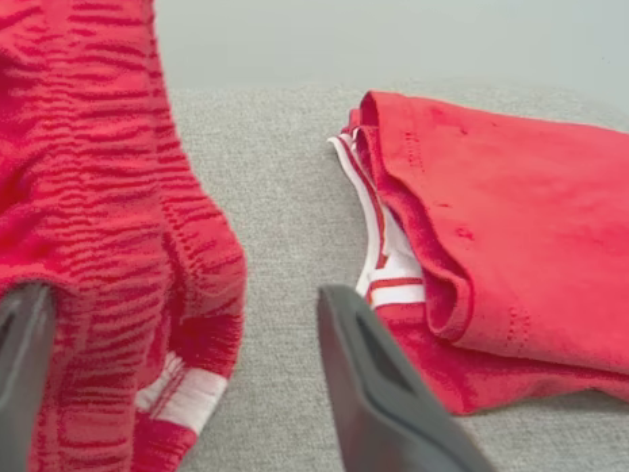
Judging by eye, the point at (574,79) is 85.4 cm from the camera.
Of the two, the point at (314,202) and the point at (470,353), the farther is the point at (314,202).
From the point at (314,202) to the point at (574,79) it is 64.2 cm.
The point at (380,20) lies at roughly 74.9 cm from the camera.
In this photo, of the point at (609,118) and the point at (77,215), the more distant one is the point at (609,118).
